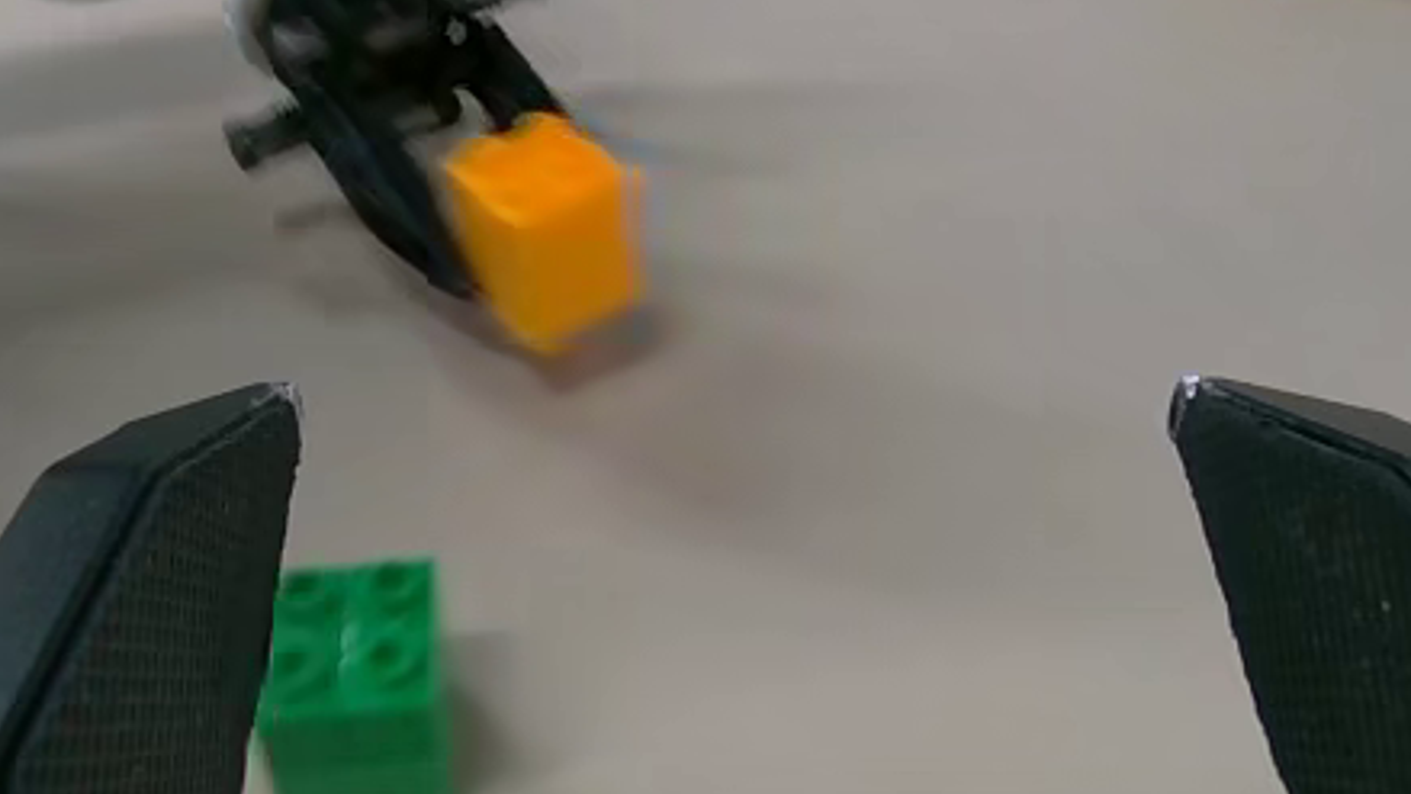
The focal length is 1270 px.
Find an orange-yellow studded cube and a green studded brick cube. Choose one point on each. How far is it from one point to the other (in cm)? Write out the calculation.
Orange-yellow studded cube: pixel (544, 204), depth: about 29.6 cm
Green studded brick cube: pixel (351, 724), depth: about 21.2 cm
Offset across the image: about 9.7 cm
Depth offset = 29.6 - 21.2 = 8.4 cm
Total distance = sqrt(offset across the image^2 + depth offset^2) = sqrt(9.7^2 + 8.4^2) = 12.8 cm
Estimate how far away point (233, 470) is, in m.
0.09
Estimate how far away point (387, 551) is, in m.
0.27
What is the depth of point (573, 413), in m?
0.31
